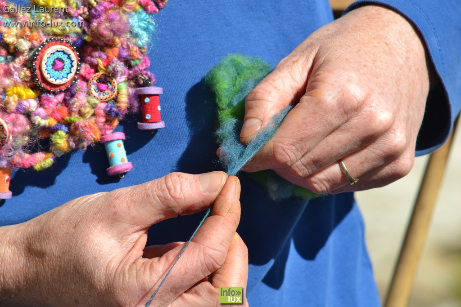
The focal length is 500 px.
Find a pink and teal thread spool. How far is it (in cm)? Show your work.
Location: (116, 153)
Edge pixels: (112, 133), (120, 175)
Size in the image = √((120 − 112)² + (175 − 133)²) = 43 px
True size ≈ 2.5 cm
Depth = focal length × true size ÷ size in the image = 500 × 2.5 ÷ 43 = 29.1 cm
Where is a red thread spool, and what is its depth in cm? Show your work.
Location: (150, 108)
Edge pixels: (149, 86), (151, 129)
Size in the image = √((151 − 149)² + (129 − 86)²) = 43 px
True size ≈ 2.5 cm
Depth = focal length × true size ÷ size in the image = 500 × 2.5 ÷ 43 = 29.1 cm
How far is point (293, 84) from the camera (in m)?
0.285
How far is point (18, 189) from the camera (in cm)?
29.1
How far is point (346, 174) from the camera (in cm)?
28.7
